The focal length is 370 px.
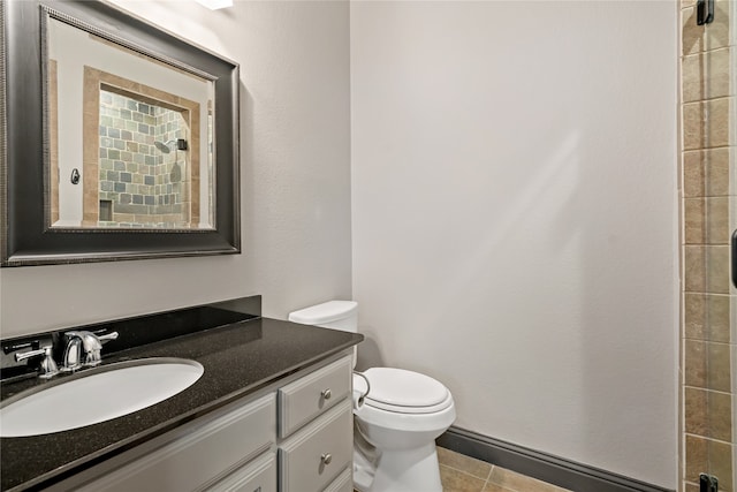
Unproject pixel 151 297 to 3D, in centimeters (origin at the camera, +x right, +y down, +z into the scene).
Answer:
(-72, 17, 122)

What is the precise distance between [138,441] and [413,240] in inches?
62.6

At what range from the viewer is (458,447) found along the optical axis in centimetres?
192

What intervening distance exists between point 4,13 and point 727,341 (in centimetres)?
220

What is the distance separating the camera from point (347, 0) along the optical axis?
2.21 meters

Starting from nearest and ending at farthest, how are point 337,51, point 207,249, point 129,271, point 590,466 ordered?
point 129,271 < point 207,249 < point 590,466 < point 337,51

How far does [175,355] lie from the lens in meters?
1.07

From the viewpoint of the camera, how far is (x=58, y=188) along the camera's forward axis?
1.00m

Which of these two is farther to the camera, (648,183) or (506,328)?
(506,328)

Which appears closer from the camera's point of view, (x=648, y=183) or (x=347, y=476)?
(x=347, y=476)

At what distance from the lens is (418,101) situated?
202 centimetres

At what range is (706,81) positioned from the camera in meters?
1.20

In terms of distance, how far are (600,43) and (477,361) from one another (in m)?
1.54

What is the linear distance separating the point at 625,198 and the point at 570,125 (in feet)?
1.30

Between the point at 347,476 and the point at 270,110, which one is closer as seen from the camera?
the point at 347,476

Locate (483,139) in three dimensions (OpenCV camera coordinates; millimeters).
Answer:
(572, -529, 1828)

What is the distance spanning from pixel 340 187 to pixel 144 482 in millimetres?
1689

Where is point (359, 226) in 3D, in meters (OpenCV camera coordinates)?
(-0.05, -0.12, 2.23)

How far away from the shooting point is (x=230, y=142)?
145cm

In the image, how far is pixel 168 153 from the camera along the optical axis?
1.27m

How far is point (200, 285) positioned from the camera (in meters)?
1.38

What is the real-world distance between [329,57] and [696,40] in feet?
5.27

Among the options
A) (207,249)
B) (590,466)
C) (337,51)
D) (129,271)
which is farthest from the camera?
(337,51)
